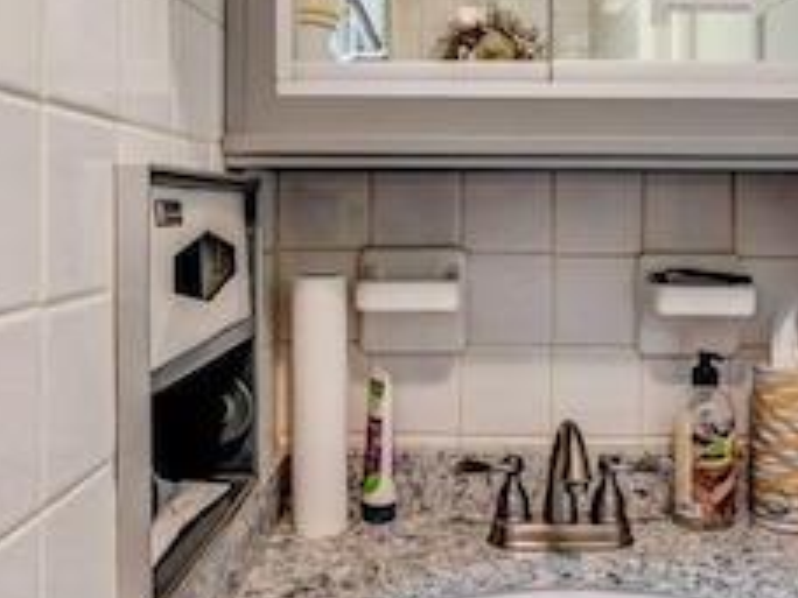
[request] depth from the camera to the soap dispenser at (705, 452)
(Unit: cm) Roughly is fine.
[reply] ~102 centimeters
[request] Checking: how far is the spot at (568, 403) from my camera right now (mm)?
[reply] ~1093 millimeters
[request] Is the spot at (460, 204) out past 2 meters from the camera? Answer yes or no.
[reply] No
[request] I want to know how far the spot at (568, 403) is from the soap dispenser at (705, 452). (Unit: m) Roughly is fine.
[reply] ~0.15 meters
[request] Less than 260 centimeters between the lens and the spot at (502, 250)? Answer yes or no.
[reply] Yes
